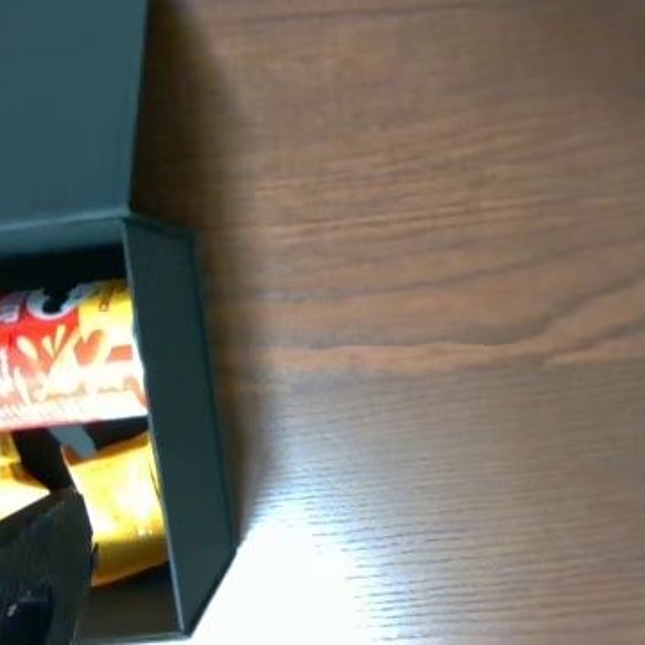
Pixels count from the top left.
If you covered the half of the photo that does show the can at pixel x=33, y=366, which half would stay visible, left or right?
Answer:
Right
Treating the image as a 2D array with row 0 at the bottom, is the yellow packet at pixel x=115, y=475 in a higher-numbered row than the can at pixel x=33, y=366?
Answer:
No
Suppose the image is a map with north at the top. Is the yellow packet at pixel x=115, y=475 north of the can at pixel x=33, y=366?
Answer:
No
